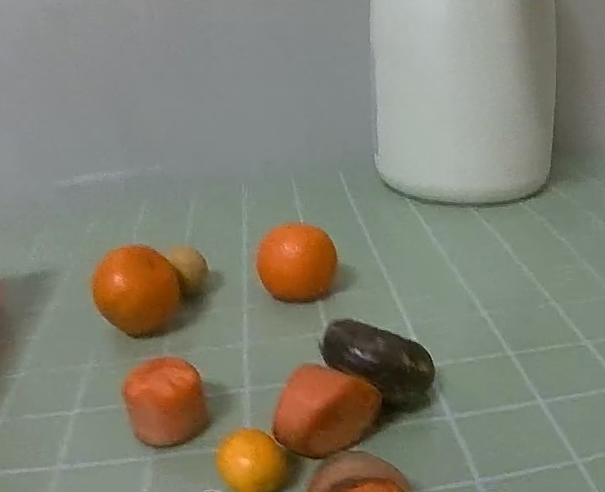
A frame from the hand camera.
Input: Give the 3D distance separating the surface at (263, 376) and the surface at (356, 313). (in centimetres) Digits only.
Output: 5.9
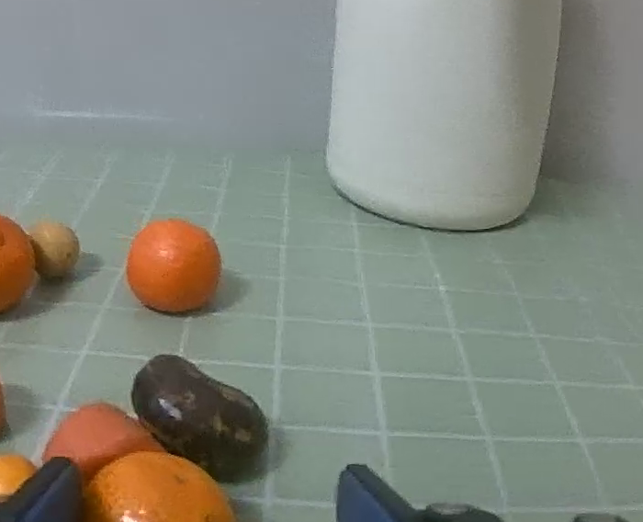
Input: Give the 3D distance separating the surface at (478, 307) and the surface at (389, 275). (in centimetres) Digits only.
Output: 4.4
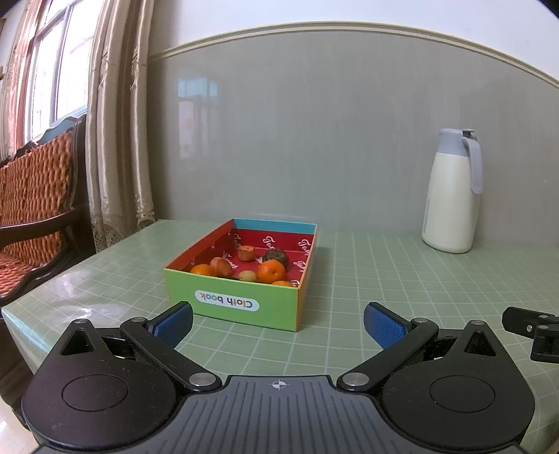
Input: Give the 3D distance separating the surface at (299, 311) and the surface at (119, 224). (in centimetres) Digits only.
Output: 62.8
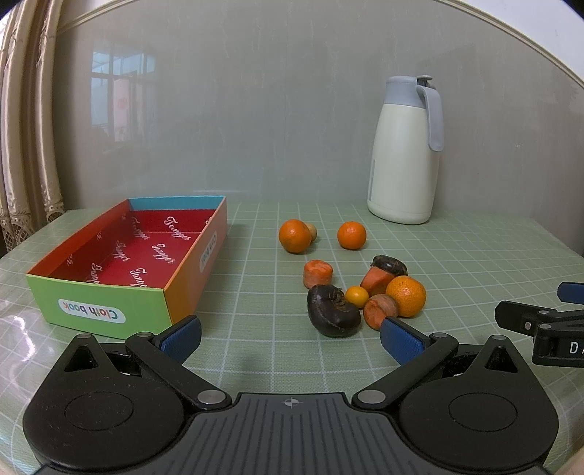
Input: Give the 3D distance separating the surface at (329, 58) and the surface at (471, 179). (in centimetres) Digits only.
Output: 42.5
